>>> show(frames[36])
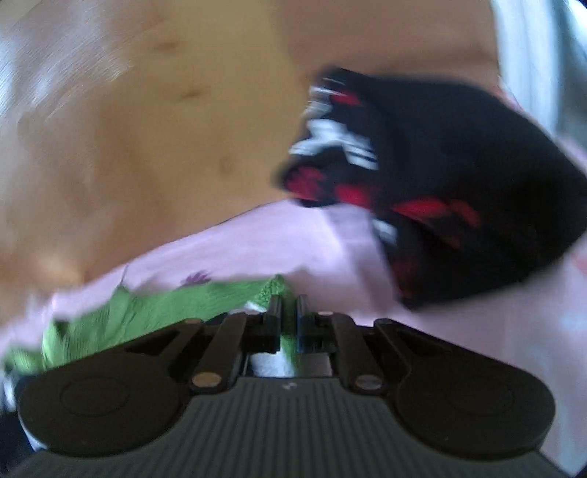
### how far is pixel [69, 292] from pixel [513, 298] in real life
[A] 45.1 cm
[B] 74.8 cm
[A]

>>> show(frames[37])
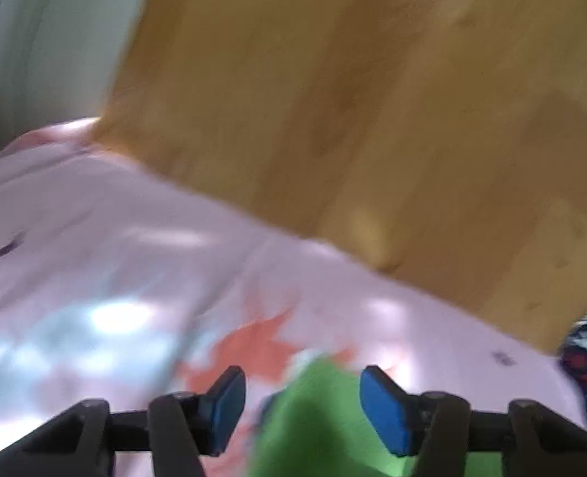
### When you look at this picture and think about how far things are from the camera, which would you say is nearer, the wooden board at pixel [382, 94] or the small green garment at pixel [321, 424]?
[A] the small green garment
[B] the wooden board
[A]

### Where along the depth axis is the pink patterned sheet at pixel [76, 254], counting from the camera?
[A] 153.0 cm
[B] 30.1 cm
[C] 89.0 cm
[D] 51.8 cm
[B]

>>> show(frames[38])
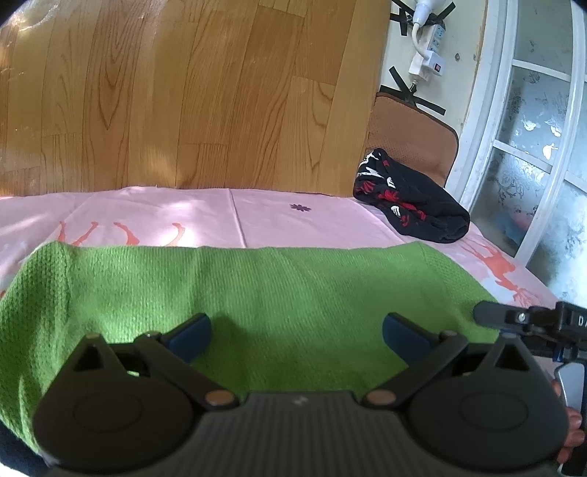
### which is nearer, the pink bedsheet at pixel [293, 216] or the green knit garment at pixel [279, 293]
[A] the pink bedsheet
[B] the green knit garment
[B]

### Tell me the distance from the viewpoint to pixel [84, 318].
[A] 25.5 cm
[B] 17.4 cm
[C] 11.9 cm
[C]

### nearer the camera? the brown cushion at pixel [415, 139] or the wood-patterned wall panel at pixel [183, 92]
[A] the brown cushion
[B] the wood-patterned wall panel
[B]

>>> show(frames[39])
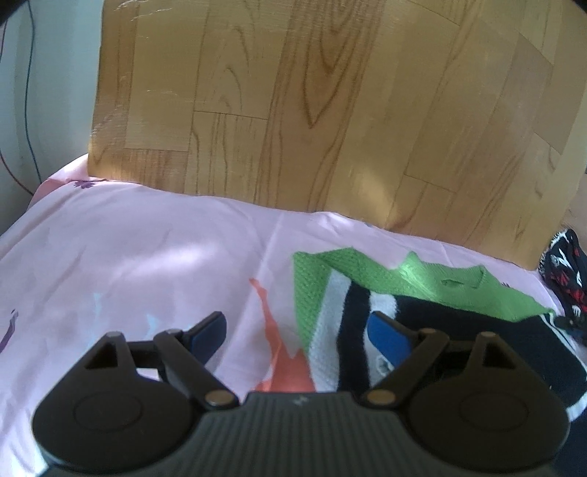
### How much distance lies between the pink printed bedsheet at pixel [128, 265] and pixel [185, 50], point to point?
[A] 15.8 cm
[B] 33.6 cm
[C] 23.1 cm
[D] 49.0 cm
[C]

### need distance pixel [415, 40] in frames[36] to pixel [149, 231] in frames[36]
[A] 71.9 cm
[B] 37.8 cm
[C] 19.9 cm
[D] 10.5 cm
[B]

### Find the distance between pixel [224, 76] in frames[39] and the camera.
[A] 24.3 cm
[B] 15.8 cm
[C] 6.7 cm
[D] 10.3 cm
[A]

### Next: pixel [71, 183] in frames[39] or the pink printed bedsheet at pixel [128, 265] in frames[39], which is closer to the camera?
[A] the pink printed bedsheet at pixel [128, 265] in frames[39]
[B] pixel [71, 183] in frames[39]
[A]

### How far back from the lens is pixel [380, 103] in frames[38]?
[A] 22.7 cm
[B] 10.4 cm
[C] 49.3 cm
[C]

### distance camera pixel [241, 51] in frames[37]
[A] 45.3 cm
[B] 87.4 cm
[A]

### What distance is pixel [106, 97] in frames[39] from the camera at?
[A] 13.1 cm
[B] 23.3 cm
[B]

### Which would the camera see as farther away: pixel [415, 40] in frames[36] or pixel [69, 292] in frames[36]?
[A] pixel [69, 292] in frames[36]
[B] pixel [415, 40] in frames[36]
[A]

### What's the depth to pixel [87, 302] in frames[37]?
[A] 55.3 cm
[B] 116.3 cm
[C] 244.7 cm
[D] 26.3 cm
[D]

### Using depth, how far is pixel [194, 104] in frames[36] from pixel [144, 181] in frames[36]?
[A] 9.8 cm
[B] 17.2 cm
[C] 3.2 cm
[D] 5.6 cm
[A]

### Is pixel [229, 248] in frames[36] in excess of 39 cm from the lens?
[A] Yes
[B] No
[B]

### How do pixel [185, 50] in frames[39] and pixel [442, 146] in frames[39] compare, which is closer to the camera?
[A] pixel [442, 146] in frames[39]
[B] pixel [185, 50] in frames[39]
[B]

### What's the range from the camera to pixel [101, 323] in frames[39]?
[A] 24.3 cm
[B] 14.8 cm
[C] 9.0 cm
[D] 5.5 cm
[B]

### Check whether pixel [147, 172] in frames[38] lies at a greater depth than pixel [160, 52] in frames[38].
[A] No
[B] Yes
[B]

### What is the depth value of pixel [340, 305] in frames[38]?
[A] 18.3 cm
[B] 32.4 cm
[A]

